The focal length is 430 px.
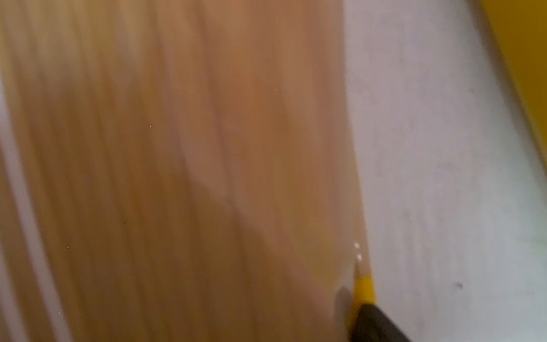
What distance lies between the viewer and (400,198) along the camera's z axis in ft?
0.35

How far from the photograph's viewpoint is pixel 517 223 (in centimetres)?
11.6

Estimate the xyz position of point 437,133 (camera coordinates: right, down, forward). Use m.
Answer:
(0.035, -0.009, 0.105)

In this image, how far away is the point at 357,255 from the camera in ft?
0.36

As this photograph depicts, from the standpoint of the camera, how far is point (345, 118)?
0.322 feet

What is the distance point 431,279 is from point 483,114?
0.04 meters

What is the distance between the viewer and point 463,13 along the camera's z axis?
9.7 centimetres

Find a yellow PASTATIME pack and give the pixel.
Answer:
[161, 38]

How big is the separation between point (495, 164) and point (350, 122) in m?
0.04

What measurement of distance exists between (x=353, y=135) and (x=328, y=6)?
0.03 metres

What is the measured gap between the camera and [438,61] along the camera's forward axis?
0.10 meters

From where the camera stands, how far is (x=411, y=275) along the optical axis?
0.11 meters

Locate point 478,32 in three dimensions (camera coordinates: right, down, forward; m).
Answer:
(0.044, -0.029, 0.099)

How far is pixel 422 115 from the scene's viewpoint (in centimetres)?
10.2
